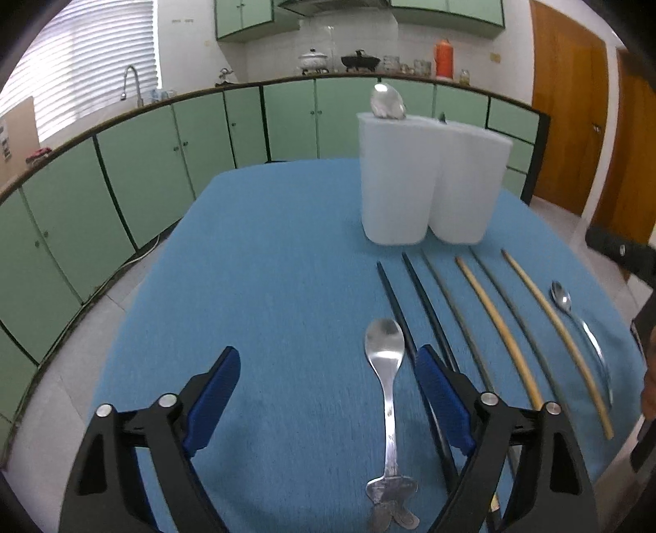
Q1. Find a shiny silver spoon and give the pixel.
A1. 387,369

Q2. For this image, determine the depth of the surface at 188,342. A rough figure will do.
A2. 166 millimetres

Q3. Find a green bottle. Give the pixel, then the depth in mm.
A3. I can't spot any green bottle.

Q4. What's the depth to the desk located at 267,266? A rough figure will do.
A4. 227 millimetres

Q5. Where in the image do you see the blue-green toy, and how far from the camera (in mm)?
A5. I can't find the blue-green toy in this picture.

